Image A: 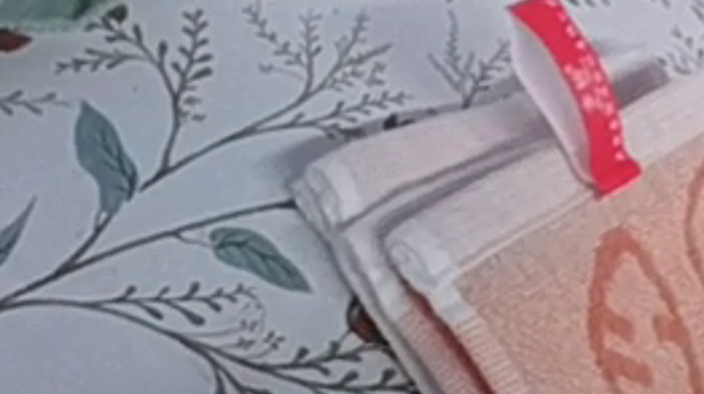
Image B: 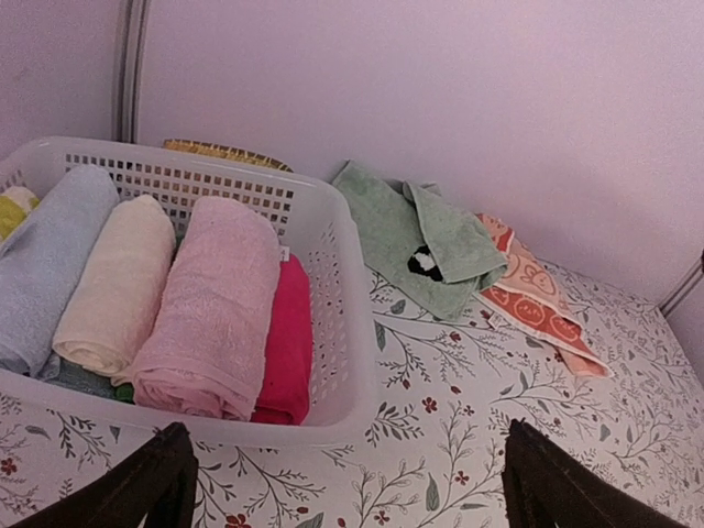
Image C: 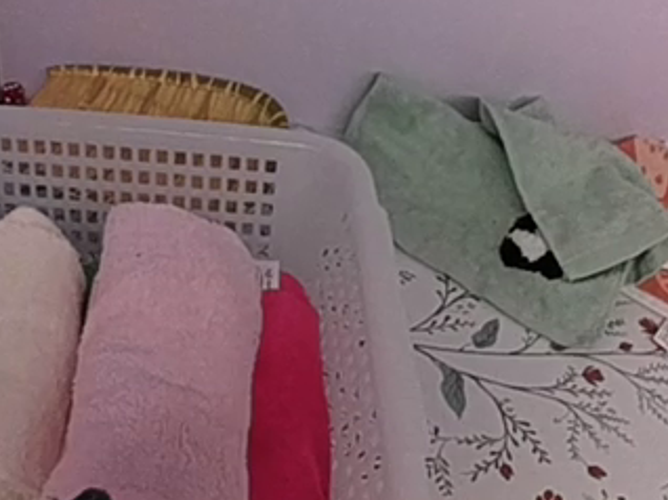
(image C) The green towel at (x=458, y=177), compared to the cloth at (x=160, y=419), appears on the right side in the image.
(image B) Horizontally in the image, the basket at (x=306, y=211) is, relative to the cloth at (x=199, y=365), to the right.
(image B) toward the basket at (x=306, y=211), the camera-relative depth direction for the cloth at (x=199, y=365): farther
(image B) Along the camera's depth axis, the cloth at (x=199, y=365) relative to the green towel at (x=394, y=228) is closer.
